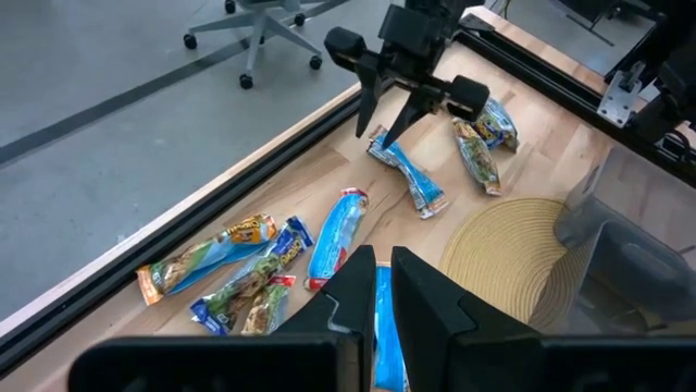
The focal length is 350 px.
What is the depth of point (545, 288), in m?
0.407
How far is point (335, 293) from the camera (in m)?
0.073
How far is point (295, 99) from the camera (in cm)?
168.5
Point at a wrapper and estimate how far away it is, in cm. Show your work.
Location: (339, 229)
Edge pixels: (313, 289), (357, 190)
Span in the image = sqrt((357 - 313)^2 + (289 - 190)^2) = 108 px
Real span ≈ 12.1 cm
Depth = focal length * real span / span in the image = 350 * 12.1 / 108 = 39.2 cm
